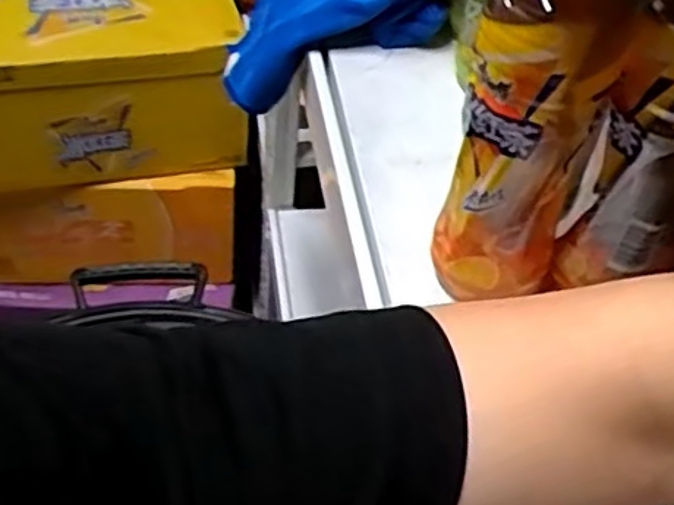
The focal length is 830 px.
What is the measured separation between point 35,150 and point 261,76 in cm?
54.6

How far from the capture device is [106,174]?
114.3cm

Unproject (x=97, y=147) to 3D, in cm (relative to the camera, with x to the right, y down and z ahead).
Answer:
(-32.2, -14.2, 110.7)

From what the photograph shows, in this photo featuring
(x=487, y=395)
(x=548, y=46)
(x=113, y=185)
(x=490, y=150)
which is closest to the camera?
(x=487, y=395)

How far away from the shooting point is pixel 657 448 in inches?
9.36

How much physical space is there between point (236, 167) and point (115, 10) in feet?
0.879

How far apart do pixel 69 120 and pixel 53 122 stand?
0.065ft

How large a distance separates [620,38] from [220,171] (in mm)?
883

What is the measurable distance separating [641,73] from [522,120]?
0.054 metres

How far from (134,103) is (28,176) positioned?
0.181 m

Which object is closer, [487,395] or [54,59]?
[487,395]

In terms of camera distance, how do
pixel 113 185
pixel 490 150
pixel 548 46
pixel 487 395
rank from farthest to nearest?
pixel 113 185
pixel 490 150
pixel 548 46
pixel 487 395

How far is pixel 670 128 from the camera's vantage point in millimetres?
367

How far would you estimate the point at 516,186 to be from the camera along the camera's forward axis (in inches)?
15.92

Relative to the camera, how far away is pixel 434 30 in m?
0.625

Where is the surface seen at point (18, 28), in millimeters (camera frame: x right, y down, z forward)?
(-400, -282, 1030)

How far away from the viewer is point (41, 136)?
106.5 centimetres

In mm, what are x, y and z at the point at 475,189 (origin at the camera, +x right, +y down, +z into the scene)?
(70, -32, 415)

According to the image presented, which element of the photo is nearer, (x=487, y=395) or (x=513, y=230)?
(x=487, y=395)

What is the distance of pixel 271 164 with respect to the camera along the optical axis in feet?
3.475

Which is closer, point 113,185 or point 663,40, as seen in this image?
point 663,40

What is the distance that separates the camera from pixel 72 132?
1.076 m

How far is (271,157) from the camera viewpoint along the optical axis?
3.469 ft
